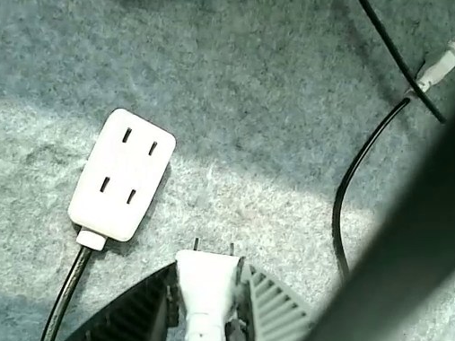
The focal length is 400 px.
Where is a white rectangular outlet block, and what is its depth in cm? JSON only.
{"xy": [121, 176], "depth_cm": 19.0}
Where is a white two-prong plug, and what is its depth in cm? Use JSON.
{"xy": [205, 291], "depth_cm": 12.9}
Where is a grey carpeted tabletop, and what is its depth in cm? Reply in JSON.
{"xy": [300, 116], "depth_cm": 22.5}
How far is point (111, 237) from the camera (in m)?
0.191
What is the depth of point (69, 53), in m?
0.176
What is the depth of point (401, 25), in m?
0.247
